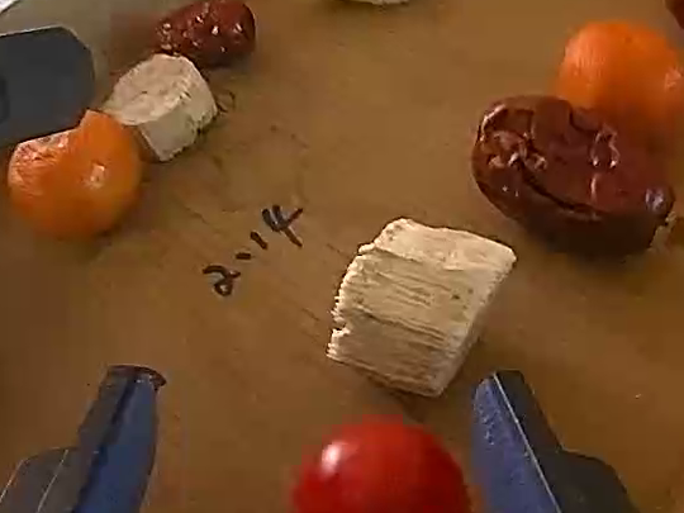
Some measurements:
(1) Please work out how wide the pale chunk located at [421, 305] is.
Solution: around 1.0 in
(2) Tell me the distance from the viewpoint to the pale chunk located at [421, 305].
Solution: around 5.2 in
(3) Depth estimate for the free orange located at [76, 177], please.
Solution: around 6.9 in
(4) From this vantage point, how far off is the red tomato located at [383, 508]?
Solution: around 4.3 in
